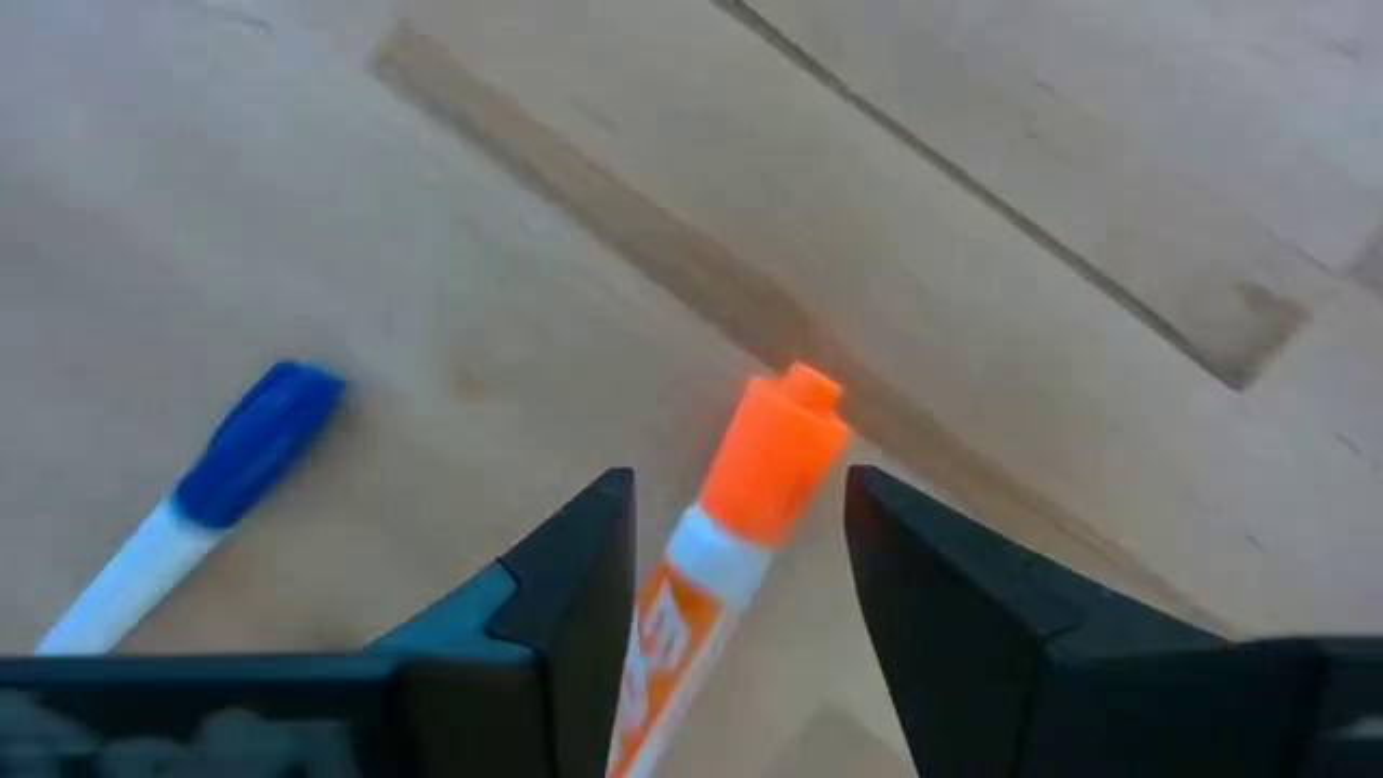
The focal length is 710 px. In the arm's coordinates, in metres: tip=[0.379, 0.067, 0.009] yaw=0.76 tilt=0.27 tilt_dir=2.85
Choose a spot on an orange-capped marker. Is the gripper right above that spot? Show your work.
Orange-capped marker: at (744, 487)
Where the gripper would land: (756, 496)
Offset right in the image ≈ -0.001 m
Offset up in the image ≈ 0.001 m
Image right, in the arm's axes = (cos(yaw), sin(yaw)) = (cos(0.76), sin(0.76)) = (0.725, 0.689)
Image up, in the arm's axes = (-sin(yaw), cos(yaw)) = (-0.689, 0.725)
Move = offset right × image right + offset up × image up = -0.001 × (0.725, 0.689) + 0.001 × (-0.689, 0.725) = (-0.001, 0.000) m
Goal = tip + move = (0.379, 0.067) + (-0.001, 0.000) = (0.378, 0.067) m
Length of the move = √((-0.001)² + 0.000²) = 0.001 m
Lined up (within 0.02 m)? 0.001 < 0.02, so yes
